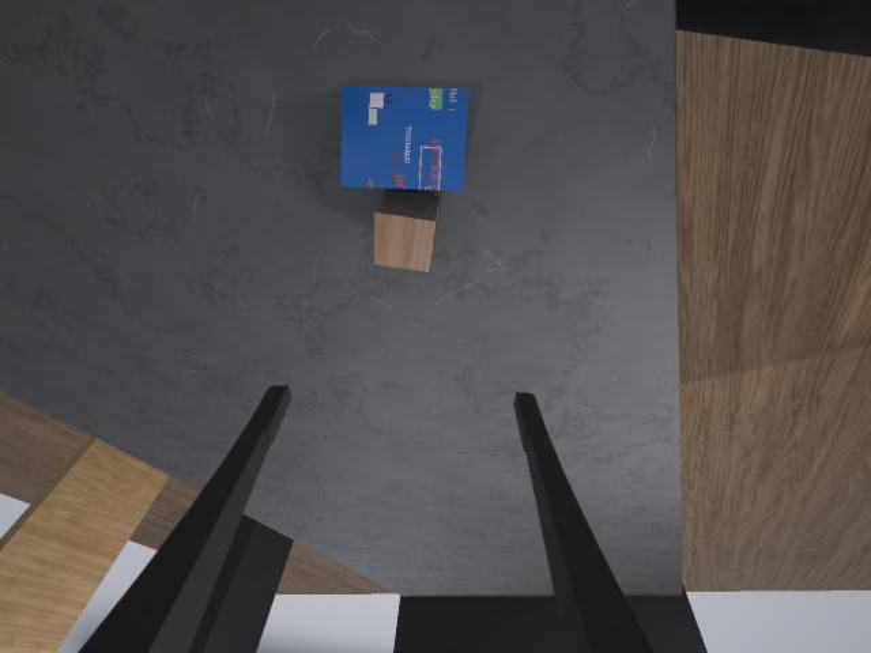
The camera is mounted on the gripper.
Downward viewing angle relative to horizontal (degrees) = 47 deg
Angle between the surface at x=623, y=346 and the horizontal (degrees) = 0 deg
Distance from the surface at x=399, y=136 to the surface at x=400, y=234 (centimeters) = 6.3 cm
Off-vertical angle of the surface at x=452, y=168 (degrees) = 56 deg
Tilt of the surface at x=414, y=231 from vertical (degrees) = 90 deg
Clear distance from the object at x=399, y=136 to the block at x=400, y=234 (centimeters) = 1.4 cm
